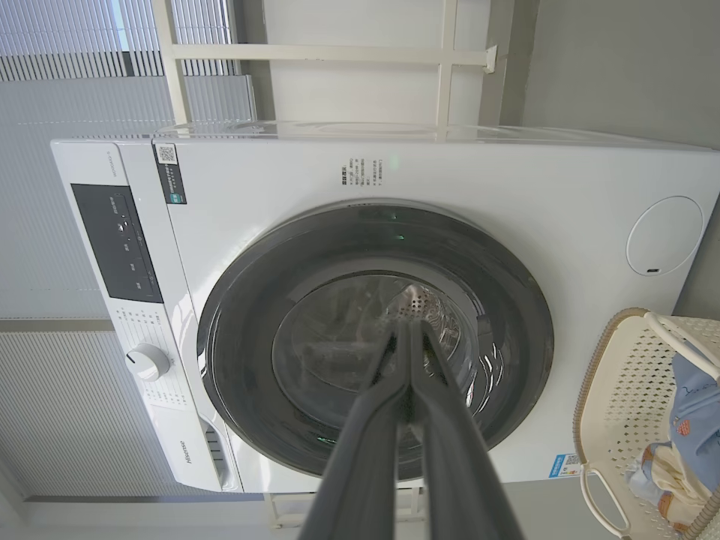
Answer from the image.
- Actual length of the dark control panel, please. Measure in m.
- around 0.143 metres
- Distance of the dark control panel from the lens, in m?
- around 0.424 metres
